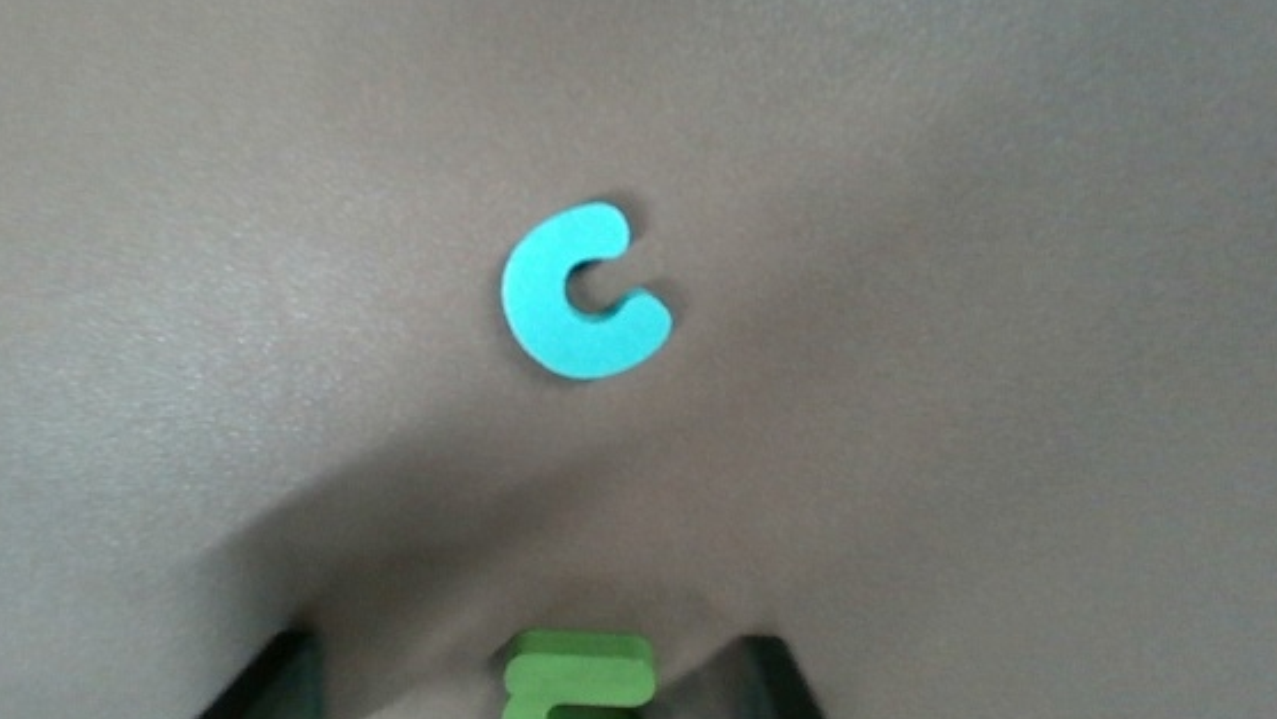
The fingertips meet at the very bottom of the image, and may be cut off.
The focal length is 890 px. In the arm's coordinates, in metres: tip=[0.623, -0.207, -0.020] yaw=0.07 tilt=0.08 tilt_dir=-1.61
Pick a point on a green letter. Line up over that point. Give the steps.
Green letter: at (580, 706)
Going straight down, the gripper lands at: (530, 688)
Error right in the picture ≈ 0.010 m
Error up in the picture ≈ 0.005 m (as if seen from straight overhead; perspective puts the point's pixel below the landing spot)
Picture right, in the arm's axes = (cos(yaw), sin(yaw)) = (cos(0.07), sin(0.07)) = (0.998, 0.070)
Picture up, in the arm's axes = (-sin(yaw), cos(yaw)) = (-0.070, 0.998)
Move = error right · picture right + error up · picture up = 0.010 · (0.998, 0.070) + 0.005 · (-0.070, 0.998) = (0.010, 0.006) m
Target = tip + move = (0.623, -0.207) + (0.010, 0.006) = (0.633, -0.201) m
Distance to move = √(0.010² + 0.006²) = 0.012 m
Lined up before the move (within 0.02 m)? 0.012 < 0.02, so yes
